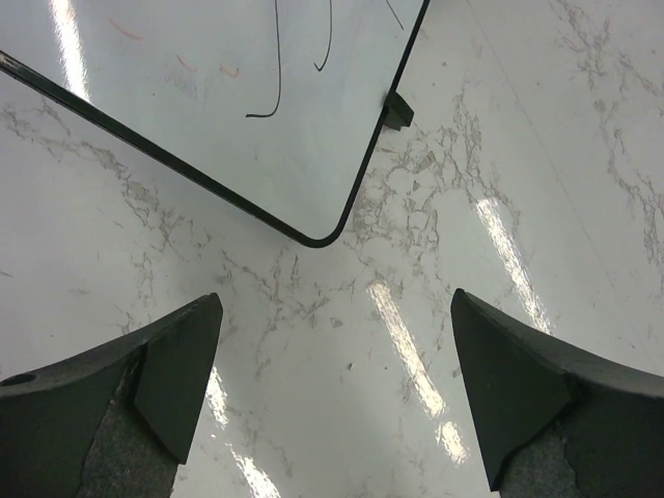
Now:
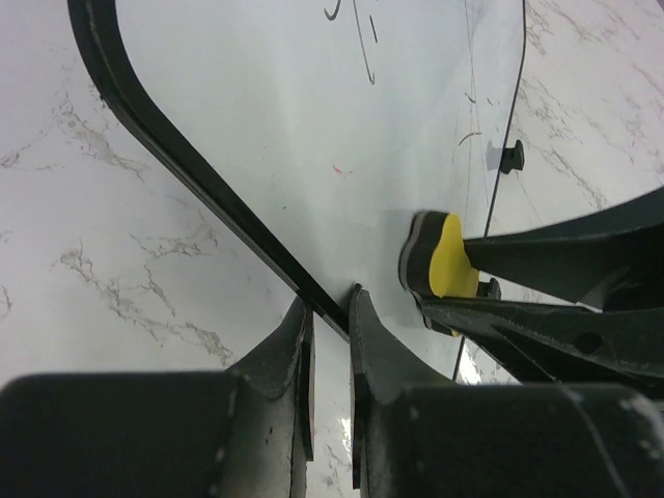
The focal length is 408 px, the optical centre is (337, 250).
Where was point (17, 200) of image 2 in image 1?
out of view
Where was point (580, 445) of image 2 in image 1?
on the gripper
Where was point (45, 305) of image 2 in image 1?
out of view
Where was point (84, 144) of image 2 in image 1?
out of view
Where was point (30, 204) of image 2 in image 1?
out of view
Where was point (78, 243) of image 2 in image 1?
out of view
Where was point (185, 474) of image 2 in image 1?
out of view
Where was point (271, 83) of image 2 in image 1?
out of view
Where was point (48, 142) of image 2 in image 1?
out of view
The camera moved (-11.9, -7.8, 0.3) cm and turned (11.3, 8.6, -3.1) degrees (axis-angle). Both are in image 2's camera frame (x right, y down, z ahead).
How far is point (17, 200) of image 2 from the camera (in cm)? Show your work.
In image 1: out of view, so can't triangulate
Estimated depth ≈ 24.2 cm
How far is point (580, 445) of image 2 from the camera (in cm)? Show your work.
In image 1: it moves with the camera, so can't triangulate
Estimated depth ≈ 3.1 cm
